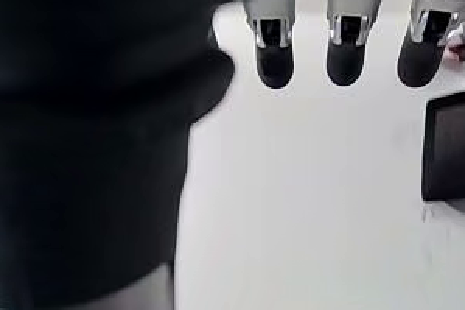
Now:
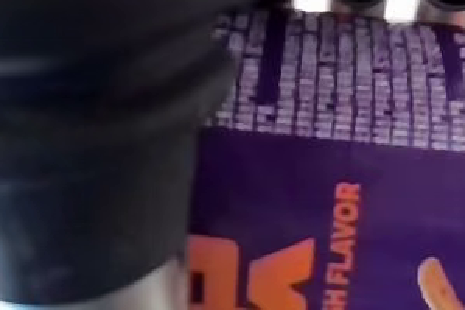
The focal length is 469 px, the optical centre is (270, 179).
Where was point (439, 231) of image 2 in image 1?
out of view
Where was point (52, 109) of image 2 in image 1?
on the gripper
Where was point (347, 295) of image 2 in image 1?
out of view
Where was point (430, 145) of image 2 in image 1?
out of view
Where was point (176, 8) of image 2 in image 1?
on the gripper
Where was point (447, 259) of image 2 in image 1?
out of view
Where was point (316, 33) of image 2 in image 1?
moved
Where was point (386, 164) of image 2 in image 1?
out of view
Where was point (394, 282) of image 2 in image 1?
out of view
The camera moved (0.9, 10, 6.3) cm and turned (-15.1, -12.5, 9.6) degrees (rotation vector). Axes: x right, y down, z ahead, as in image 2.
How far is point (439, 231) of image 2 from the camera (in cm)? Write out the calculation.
In image 1: out of view, so can't triangulate
Estimated depth ~ 7.7 cm
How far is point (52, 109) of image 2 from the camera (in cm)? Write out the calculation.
In image 1: it moves with the camera, so can't triangulate
Estimated depth ~ 4.7 cm
